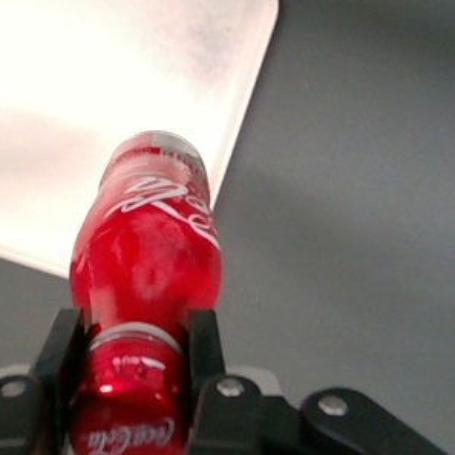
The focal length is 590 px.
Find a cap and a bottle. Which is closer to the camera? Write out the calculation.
Cap: pixel (129, 423), depth ≈ 11.3 cm
Bottle: pixel (146, 268), depth ≈ 14.8 cm
Compare the depths: 11.3 < 14.8
Closer: cap
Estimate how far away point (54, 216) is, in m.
0.459
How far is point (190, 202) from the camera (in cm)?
17.3
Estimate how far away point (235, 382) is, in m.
0.109
